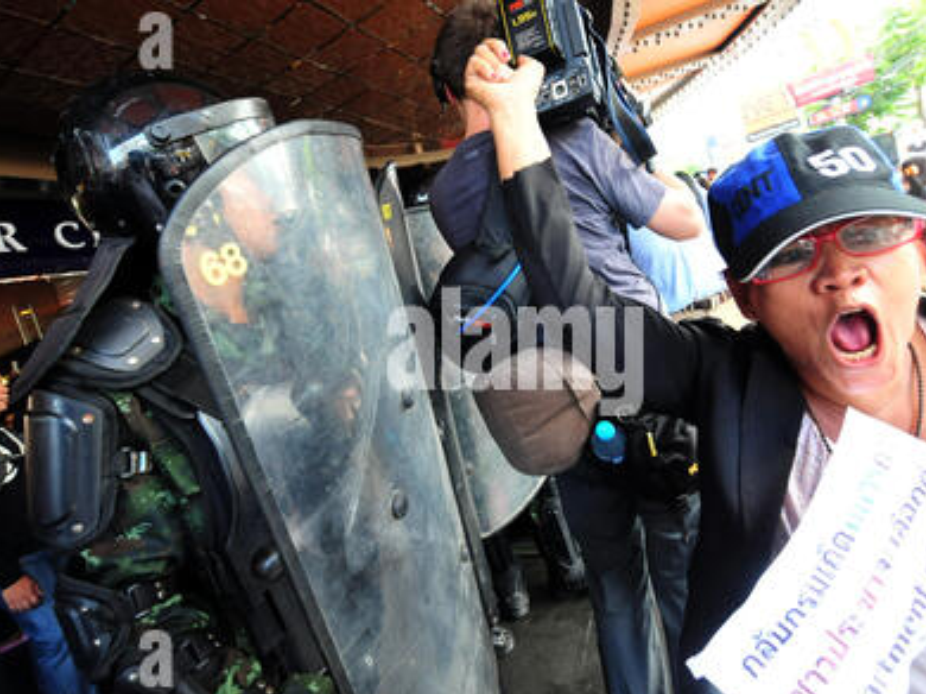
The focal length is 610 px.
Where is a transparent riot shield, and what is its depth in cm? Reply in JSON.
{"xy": [331, 412], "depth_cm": 93.6}
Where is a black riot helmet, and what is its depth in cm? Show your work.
Position in the image: (146, 146)
Opposite edges: (60, 186), (264, 101)
Size in pixels = sqrt((264 - 60)^2 + (186 - 101)^2) = 221 px
Physical size: about 37.1 cm
Distance = focal length * physical size / size in pixels = 610 * 37.1 / 221 = 102.4 cm
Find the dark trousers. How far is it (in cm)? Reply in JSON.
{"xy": [632, 585], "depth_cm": 125.3}
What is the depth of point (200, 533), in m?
0.981
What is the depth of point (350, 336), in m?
0.984
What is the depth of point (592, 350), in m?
0.806
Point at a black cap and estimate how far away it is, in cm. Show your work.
Position in the image: (801, 193)
Opposite edges: (713, 222), (891, 165)
Size in pixels = sqrt((891 - 713)^2 + (222 - 165)^2) = 187 px
Physical size: about 21.2 cm
Distance = focal length * physical size / size in pixels = 610 * 21.2 / 187 = 69.2 cm
